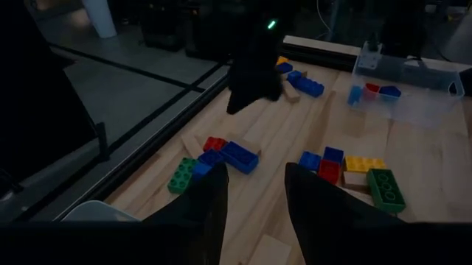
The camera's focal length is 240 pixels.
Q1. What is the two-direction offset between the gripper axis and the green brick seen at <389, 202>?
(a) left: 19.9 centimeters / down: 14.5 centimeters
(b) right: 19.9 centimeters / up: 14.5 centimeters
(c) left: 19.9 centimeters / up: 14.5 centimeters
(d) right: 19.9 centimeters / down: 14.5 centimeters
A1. d

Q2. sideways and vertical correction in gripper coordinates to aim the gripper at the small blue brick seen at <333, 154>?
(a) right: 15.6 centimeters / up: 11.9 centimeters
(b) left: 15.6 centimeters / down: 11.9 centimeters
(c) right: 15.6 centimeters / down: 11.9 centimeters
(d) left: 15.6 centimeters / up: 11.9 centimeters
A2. c

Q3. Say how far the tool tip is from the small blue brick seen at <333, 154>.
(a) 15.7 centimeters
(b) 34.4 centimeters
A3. b

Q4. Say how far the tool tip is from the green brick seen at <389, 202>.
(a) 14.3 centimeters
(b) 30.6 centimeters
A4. b

